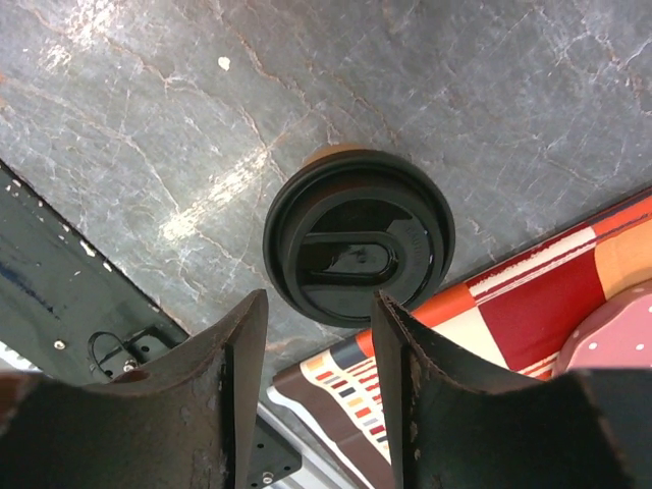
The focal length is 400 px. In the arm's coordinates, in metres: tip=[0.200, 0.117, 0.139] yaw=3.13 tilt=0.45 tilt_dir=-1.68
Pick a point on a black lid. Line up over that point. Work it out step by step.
Black lid: pixel (359, 224)
Going straight down, the gripper lands at: (316, 267)
Error right in the picture ≈ 0.018 m
Error up in the picture ≈ 0.019 m
Picture right, in the arm's axes = (cos(yaw), sin(yaw)) = (cos(3.13), sin(3.13)) = (-1.000, 0.012)
Picture up, in the arm's axes = (-sin(yaw), cos(yaw)) = (-0.012, -1.000)
Move = error right × picture right + error up × picture up = 0.018 × (-1.000, 0.012) + 0.019 × (-0.012, -1.000) = (-0.018, -0.019) m
New position = tip + move = (0.200, 0.117) + (-0.018, -0.019) = (0.182, 0.098) m
Length of the move = √((-0.018)² + (-0.019)²) = 0.026 m
Lined up already (within 0.02 m)? 0.026 ≥ 0.02, so no
